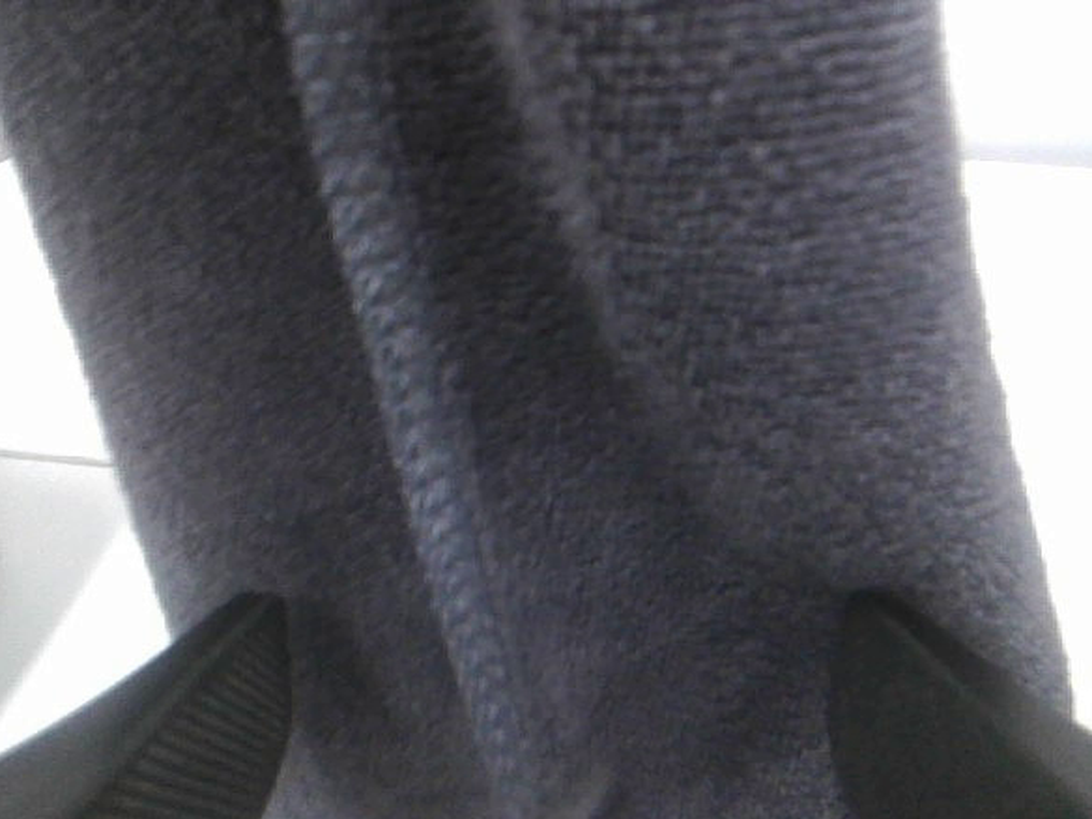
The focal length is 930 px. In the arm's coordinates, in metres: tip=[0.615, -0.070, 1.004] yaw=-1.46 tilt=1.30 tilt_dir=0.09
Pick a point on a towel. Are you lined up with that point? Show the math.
Towel: pixel (561, 412)
Going straight down, the gripper lands at: (562, 659)
Gap right in the picture ≈ -0.003 m
Gap up in the picture ≈ 0.011 m
Picture right, in the arm's axes = (cos(yaw), sin(yaw)) = (cos(-1.46), sin(-1.46)) = (0.111, -0.994)
Picture up, in the arm's axes = (-sin(yaw), cos(yaw)) = (0.994, 0.111)
Move = gap right × picture right + gap up × picture up = -0.003 × (0.111, -0.994) + 0.011 × (0.994, 0.111) = (0.011, 0.004) m
Goal = tip + move = (0.615, -0.070) + (0.011, 0.004) = (0.626, -0.066) m
Distance to move = √(0.011² + 0.004²) = 0.012 m
Lined up (within 0.02 m)? 0.012 < 0.02, so yes
